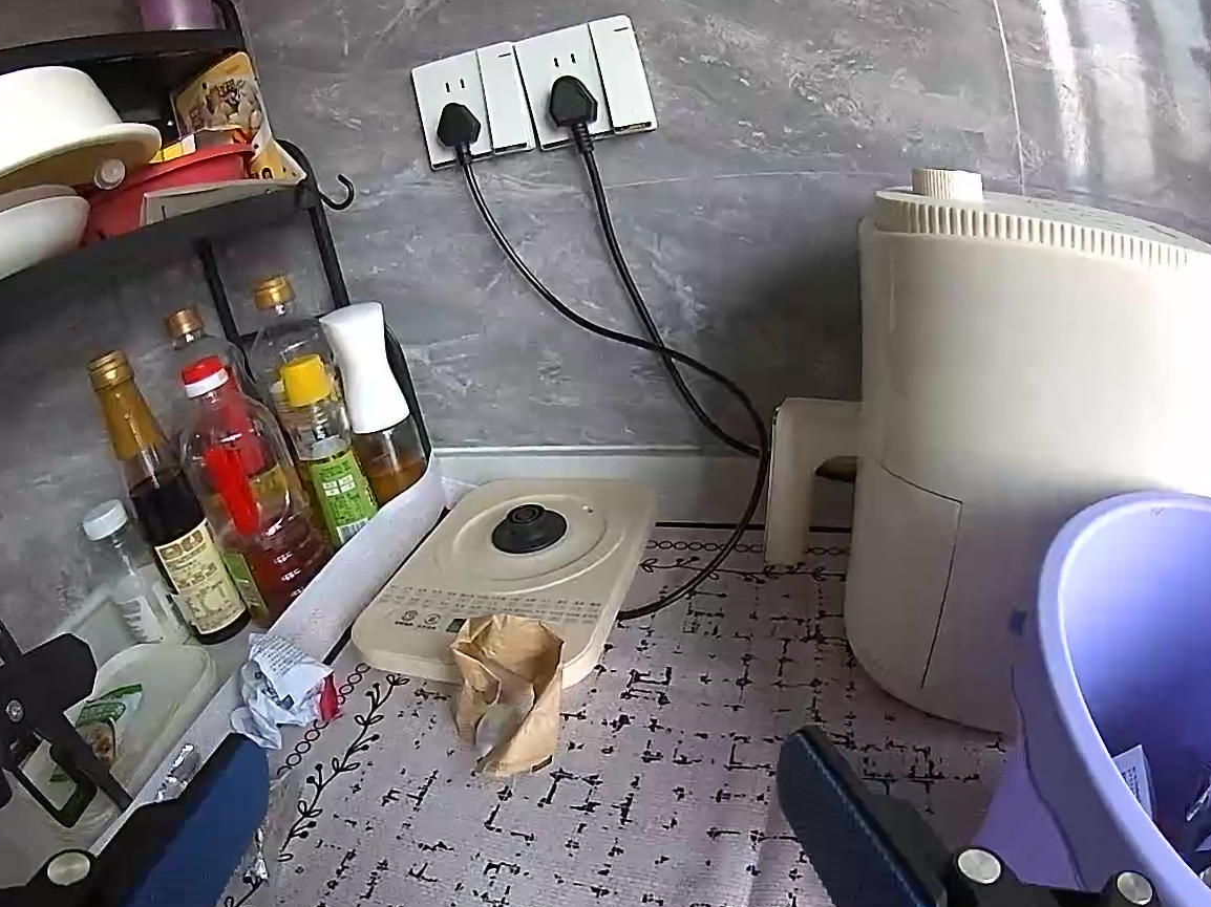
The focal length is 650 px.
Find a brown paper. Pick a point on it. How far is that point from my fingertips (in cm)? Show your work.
Where the fingertips would meet: at (525, 727), depth ≈ 12.9 cm
Brown paper: at (506, 655), depth ≈ 33.8 cm
Forward = object depth - fingertip depth = 33.8 - 12.9 = 20.9 cm
Right of the fingertips ≈ -0.8 cm
Down from the fingertips ≈ 1.9 cm
Straight-line distance = √(forward² + right² + down²) = √(20.9² + (-0.8)² + 1.9²) = 21.0 cm
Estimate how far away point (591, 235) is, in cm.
43.4
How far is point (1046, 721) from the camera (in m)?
0.109
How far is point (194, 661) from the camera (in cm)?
45.3
